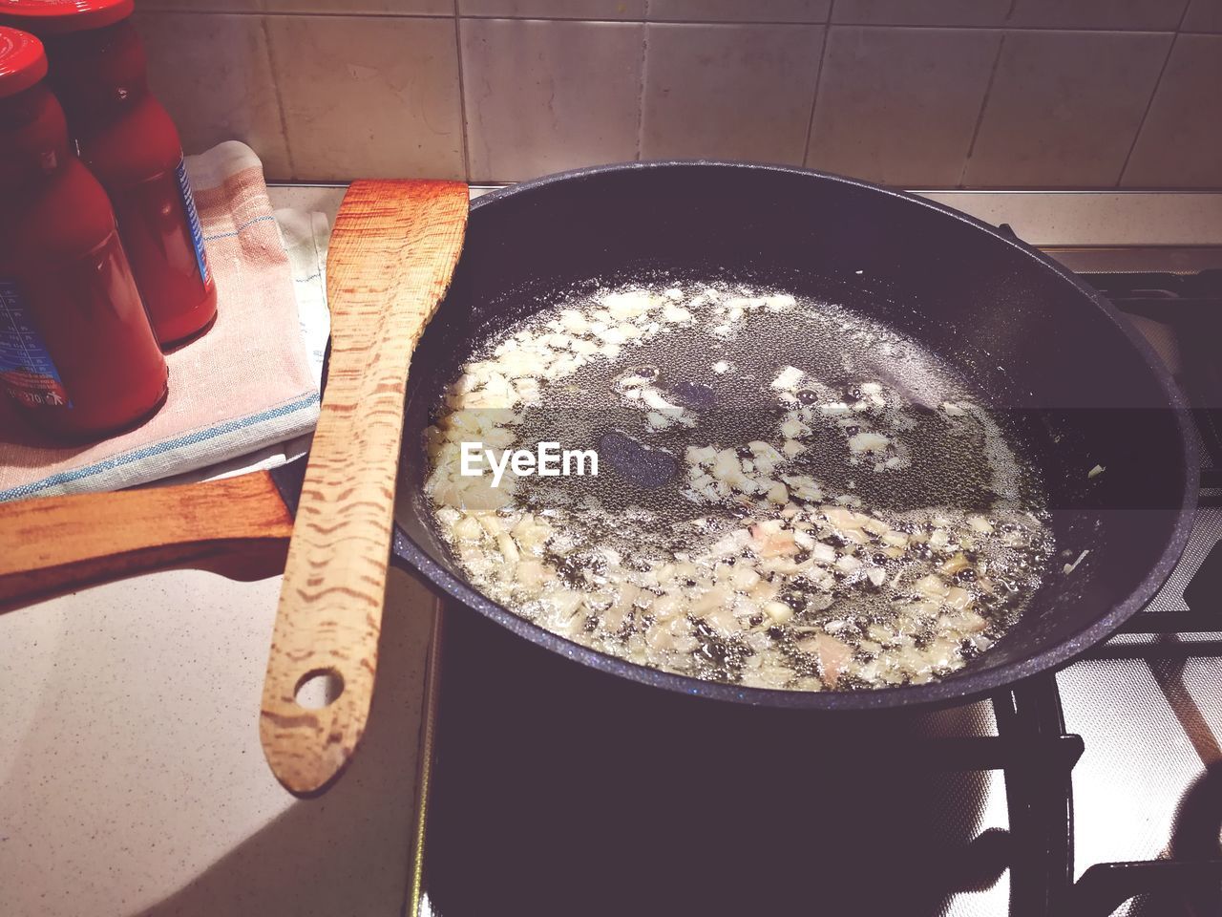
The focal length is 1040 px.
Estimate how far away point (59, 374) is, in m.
0.515
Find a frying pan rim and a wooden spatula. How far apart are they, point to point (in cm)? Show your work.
Frying pan rim: pixel (874, 697), depth ≈ 35.6 cm
Wooden spatula: pixel (357, 470), depth ≈ 39.4 cm
Difference across the image ≈ 20.1 cm
Depth difference = 39.4 - 35.6 = 3.8 cm
Straight-line distance = √(difference across the image² + depth difference²) = √(20.1² + 3.8²) = 20.5 cm
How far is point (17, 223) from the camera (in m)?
0.471
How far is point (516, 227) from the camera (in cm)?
57.6
